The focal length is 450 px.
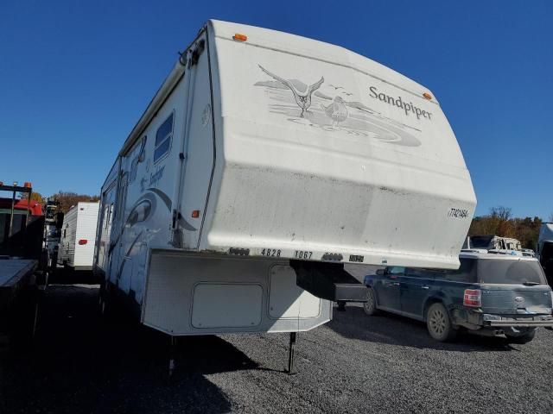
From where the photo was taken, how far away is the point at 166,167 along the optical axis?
4.89 m

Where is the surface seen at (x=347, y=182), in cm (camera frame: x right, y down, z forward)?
(60, -21, 379)

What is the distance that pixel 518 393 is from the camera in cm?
559

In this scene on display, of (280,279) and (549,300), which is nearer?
(280,279)

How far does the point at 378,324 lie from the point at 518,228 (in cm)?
5682

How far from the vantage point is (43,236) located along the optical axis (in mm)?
8852

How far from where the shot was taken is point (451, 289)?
8305 mm

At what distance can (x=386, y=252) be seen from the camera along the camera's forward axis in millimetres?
4160

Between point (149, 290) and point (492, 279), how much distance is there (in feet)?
19.8

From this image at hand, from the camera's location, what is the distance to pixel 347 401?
4828 millimetres

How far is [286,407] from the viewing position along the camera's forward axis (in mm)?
4547

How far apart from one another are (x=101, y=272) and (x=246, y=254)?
255 inches

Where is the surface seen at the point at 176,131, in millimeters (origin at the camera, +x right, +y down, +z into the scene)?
(-1034, -783, 4676)

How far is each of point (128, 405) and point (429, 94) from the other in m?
4.53

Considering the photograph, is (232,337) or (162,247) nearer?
(162,247)

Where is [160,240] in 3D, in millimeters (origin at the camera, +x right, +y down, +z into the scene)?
(-1223, 350, 4750)

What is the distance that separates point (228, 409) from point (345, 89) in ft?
10.8

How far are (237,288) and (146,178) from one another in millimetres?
2013

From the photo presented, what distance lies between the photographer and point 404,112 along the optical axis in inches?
180

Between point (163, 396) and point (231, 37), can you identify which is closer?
point (231, 37)

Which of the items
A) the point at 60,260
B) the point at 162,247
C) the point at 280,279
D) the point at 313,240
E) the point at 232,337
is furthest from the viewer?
the point at 60,260

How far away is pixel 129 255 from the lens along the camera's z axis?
636 centimetres

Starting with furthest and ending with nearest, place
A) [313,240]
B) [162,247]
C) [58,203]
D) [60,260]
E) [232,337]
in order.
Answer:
[60,260] > [58,203] > [232,337] > [162,247] > [313,240]
